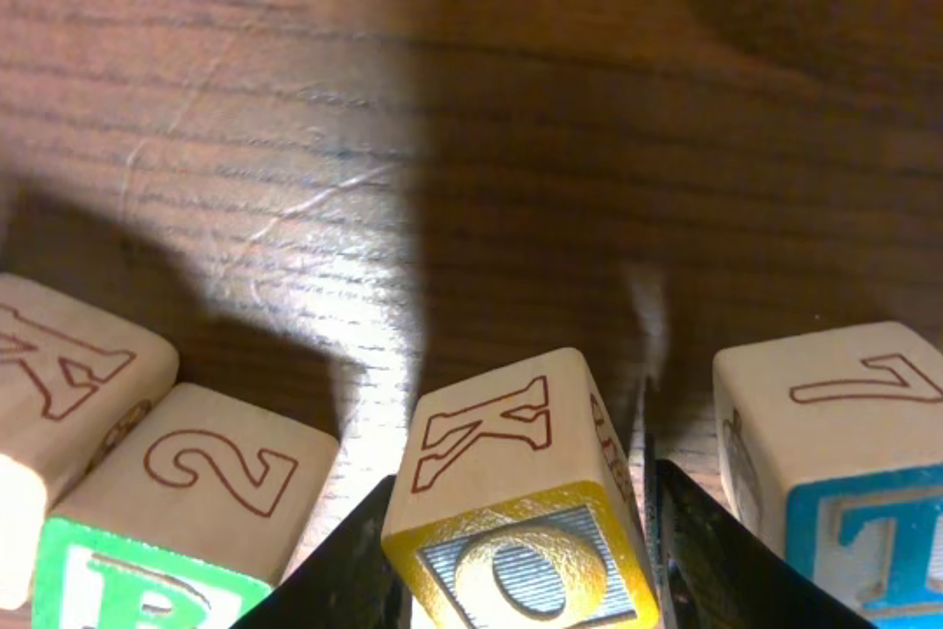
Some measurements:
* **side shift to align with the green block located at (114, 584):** Left 5.3 cm
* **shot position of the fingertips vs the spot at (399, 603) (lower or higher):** Higher
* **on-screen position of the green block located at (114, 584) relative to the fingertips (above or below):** Below
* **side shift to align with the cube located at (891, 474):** Right 4.3 cm
